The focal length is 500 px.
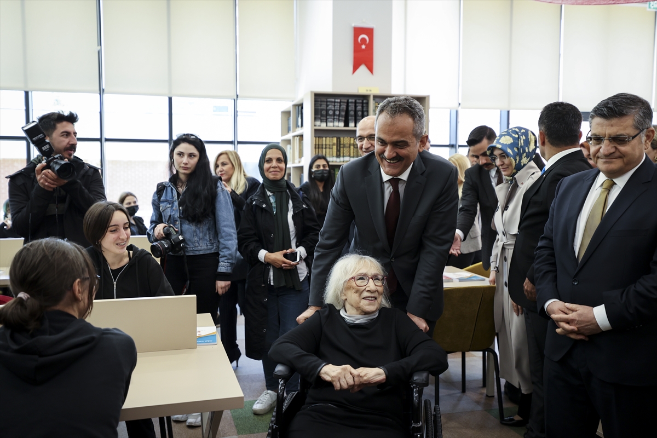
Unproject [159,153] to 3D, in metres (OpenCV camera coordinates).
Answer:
(-2.44, -0.94, 7.28)

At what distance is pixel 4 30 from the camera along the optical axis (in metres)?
6.29

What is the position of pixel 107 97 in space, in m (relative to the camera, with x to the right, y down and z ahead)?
(-3.02, -1.65, 6.87)

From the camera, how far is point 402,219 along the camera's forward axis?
2035 mm

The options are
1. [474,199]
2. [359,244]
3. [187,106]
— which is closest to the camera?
[359,244]

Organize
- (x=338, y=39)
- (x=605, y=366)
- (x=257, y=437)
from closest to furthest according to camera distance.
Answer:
(x=605, y=366)
(x=257, y=437)
(x=338, y=39)

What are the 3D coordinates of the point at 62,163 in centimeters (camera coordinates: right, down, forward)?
(-144, -30, 273)

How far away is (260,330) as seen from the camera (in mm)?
3250

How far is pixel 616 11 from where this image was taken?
8.43 m

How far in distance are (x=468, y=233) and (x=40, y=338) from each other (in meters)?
3.54

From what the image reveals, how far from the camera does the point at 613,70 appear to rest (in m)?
8.56

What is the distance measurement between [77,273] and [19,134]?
6.25 m

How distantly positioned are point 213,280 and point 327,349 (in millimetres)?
1268

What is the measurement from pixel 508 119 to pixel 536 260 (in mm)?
6858

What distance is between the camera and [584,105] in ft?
27.9

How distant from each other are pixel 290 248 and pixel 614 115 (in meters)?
2.04

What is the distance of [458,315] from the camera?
2.90m

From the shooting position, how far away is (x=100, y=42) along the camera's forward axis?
665cm

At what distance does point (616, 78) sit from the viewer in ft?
28.2

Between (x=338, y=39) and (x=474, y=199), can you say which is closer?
(x=474, y=199)

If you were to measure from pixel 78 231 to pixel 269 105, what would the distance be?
5.00 meters

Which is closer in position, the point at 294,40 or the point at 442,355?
the point at 442,355
